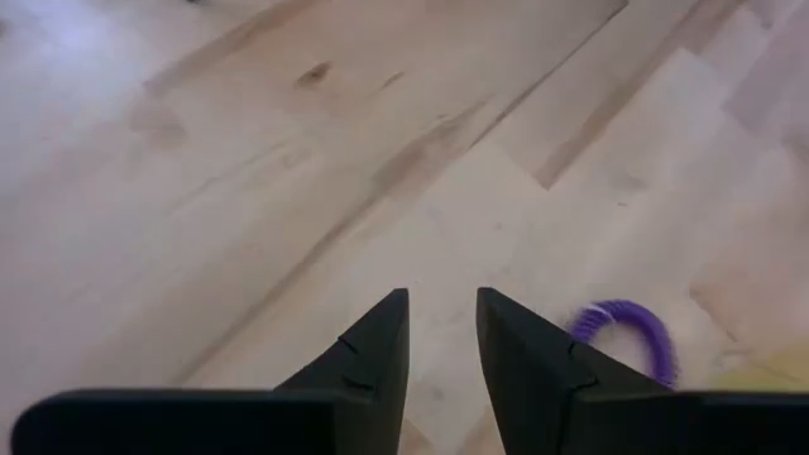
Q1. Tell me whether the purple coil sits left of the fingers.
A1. No.

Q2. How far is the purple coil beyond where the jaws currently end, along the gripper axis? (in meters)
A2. Approximately 0.078 m.

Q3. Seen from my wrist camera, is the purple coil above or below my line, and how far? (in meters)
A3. Down: 0.049 m.

